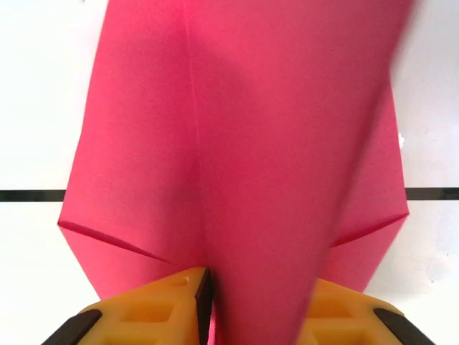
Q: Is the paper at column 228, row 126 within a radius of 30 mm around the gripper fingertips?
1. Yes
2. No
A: 2
